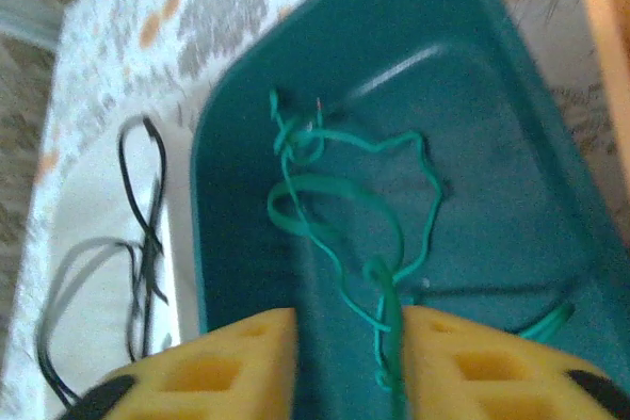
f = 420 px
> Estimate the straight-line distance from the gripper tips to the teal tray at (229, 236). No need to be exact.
My estimate: 13 cm.
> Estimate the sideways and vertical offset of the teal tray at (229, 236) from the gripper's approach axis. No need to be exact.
Move the gripper 6 cm left and 5 cm down.
